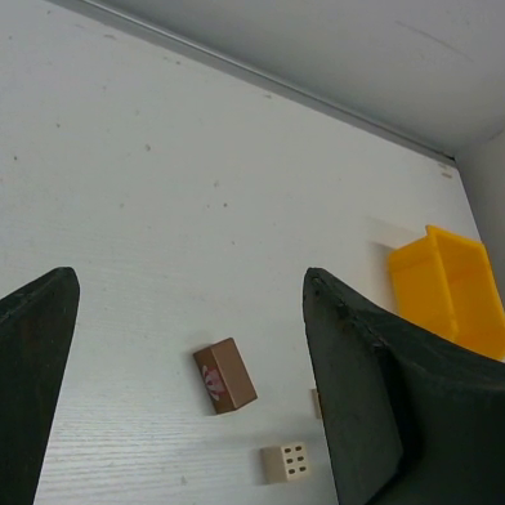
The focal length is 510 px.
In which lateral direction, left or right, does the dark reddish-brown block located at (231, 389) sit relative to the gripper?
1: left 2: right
2
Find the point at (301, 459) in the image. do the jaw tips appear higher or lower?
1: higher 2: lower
1
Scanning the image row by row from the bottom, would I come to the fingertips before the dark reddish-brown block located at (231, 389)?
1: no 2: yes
1
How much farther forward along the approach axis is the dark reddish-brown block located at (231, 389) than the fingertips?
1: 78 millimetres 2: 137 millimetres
1
